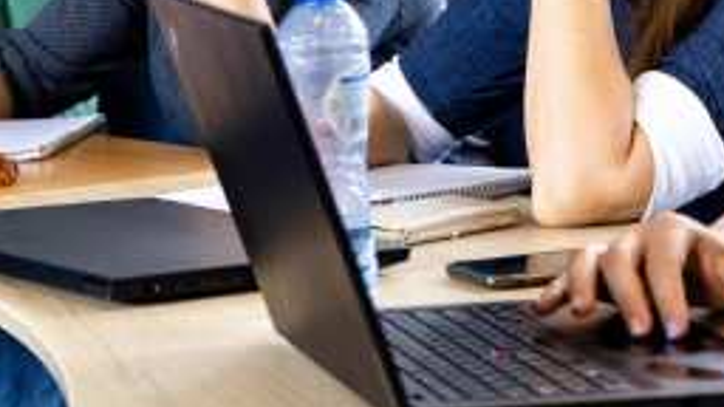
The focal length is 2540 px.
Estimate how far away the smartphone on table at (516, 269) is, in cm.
170.7
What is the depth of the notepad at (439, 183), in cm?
210.5
